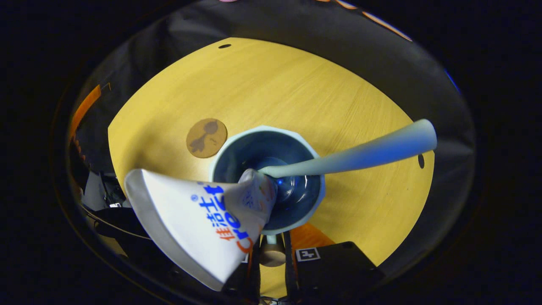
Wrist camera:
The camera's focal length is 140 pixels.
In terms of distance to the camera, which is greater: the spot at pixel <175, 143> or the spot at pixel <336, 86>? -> Depth comparison of the spot at pixel <175, 143> and the spot at pixel <336, 86>: the farther is the spot at pixel <336, 86>.
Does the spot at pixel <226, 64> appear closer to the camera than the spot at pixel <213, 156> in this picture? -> nope
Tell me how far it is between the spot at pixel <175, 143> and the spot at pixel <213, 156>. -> The 3D distance between the spot at pixel <175, 143> and the spot at pixel <213, 156> comes to 10.7 cm.
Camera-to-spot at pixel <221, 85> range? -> In this image, the depth of the spot at pixel <221, 85> is roughly 28.5 cm.
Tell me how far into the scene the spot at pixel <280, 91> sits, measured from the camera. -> In this image, the depth of the spot at pixel <280, 91> is roughly 27.6 cm.
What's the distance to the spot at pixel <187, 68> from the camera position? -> As far as I can tell, the spot at pixel <187, 68> is 31.9 cm from the camera.
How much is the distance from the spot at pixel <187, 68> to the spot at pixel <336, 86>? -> Measured in 3D, the distance from the spot at pixel <187, 68> to the spot at pixel <336, 86> is 49.6 cm.
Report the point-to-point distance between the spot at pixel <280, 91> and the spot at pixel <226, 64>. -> As the crow flies, the spot at pixel <280, 91> to the spot at pixel <226, 64> is 22.9 cm.
